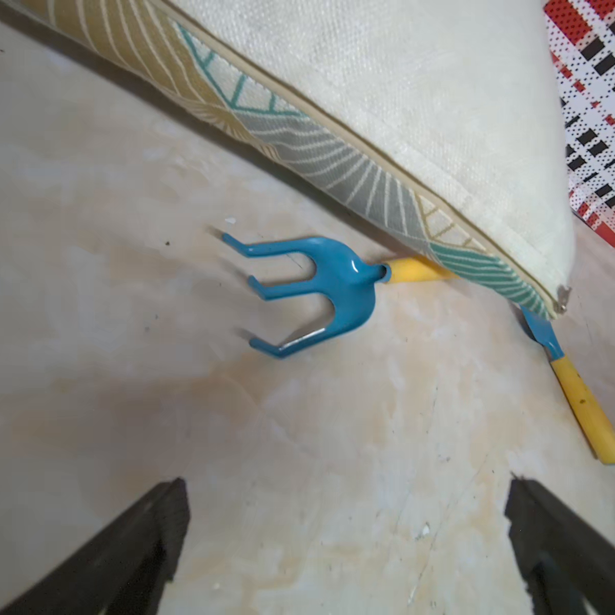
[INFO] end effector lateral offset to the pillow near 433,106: 4.1 cm right.
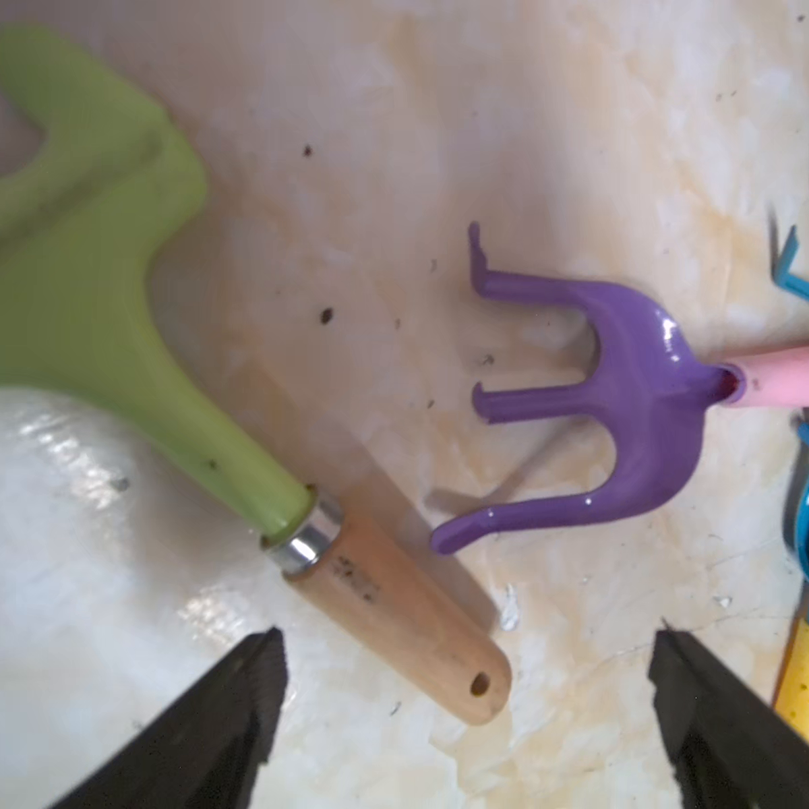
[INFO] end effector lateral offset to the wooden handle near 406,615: 1.5 cm left.
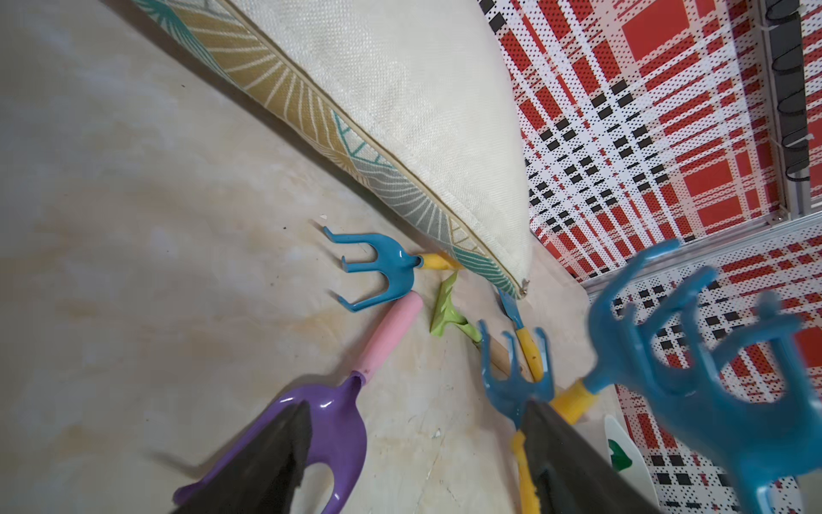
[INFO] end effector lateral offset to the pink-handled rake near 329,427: 5.9 cm left.
